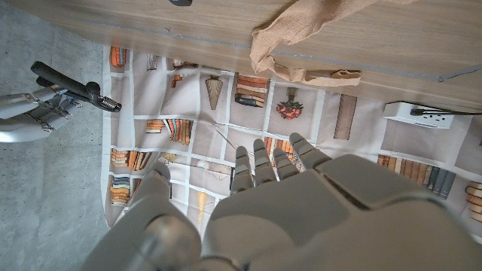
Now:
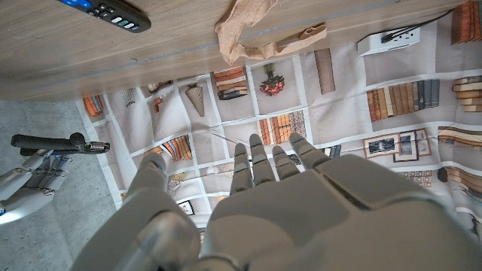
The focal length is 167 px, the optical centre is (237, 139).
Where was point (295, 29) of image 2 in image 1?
[330, 66]
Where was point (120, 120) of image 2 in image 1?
[136, 80]
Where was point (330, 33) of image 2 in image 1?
[362, 83]
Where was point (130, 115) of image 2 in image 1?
[147, 80]
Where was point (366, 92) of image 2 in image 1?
[377, 155]
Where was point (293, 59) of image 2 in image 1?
[318, 93]
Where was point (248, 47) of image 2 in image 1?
[278, 64]
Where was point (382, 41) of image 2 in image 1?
[412, 112]
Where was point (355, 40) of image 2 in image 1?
[384, 100]
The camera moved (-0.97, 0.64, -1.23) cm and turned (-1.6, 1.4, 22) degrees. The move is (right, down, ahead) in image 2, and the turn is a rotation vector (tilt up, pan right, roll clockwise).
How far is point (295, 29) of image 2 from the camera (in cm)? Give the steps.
Match in image 1: (330, 66)
Lens distortion: small, but non-square pixels can throw off triangulation
Depth ≈ 40.8 cm
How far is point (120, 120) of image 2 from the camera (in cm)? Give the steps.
Match in image 1: (136, 80)
Lens distortion: small
Without the rotation = (136, 80) rotated by (1.6, -1.4, -22) degrees = (114, 118)
Parallax in x = 114 − 120 = -6 px, too small to triangulate
Depth ≈ 81.7 cm
